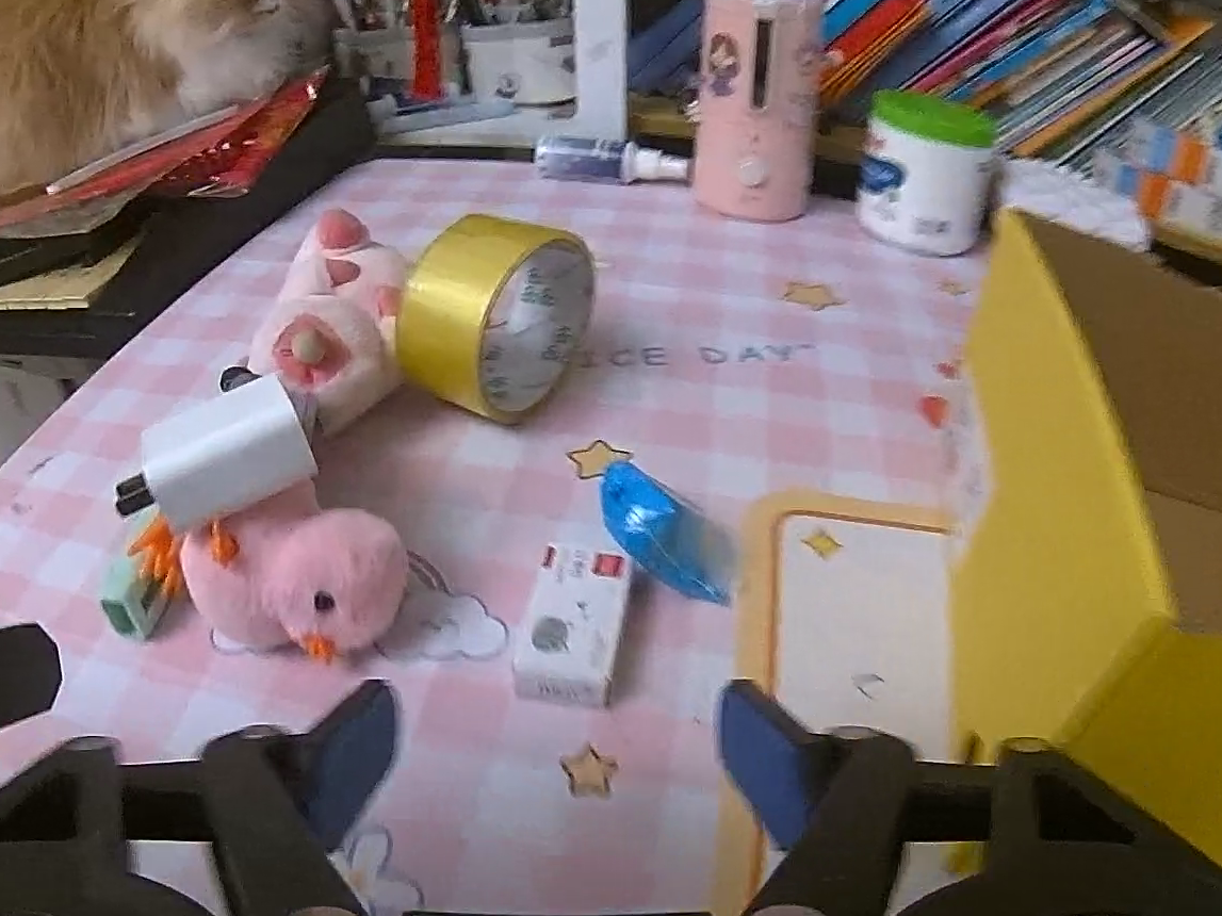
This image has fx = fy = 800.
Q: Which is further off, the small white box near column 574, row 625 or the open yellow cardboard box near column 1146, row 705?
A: small white box
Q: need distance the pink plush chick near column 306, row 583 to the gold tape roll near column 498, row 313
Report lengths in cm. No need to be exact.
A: 14
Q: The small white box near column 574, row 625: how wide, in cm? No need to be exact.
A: 3
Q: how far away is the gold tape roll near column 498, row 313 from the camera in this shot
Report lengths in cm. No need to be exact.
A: 32
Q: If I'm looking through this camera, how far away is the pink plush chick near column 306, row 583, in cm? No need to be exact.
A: 24
